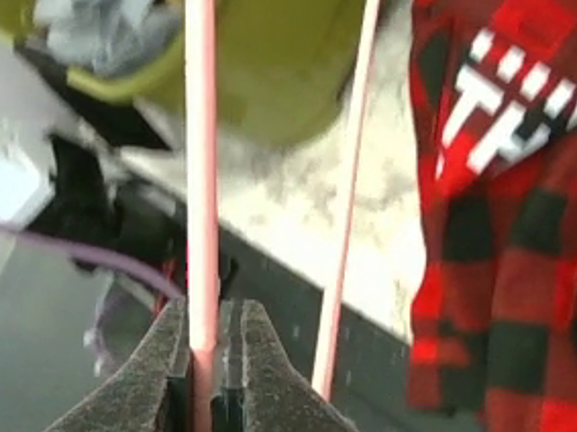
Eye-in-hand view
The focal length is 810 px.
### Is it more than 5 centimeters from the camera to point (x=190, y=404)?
Yes.

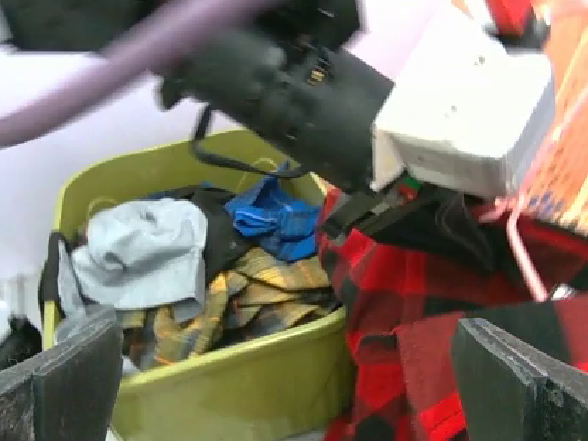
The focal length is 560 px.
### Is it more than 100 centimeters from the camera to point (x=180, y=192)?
No.

